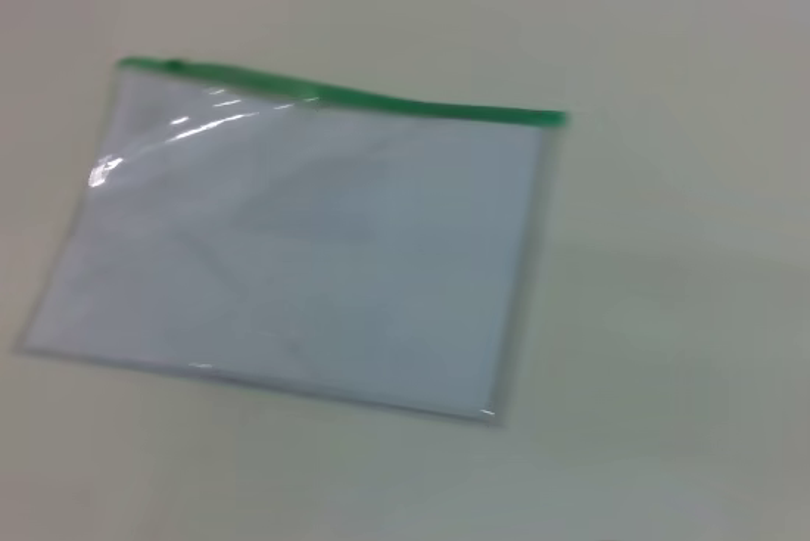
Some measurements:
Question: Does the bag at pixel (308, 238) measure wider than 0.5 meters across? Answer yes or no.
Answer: No.

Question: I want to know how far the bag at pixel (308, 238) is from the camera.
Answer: 0.593 meters.

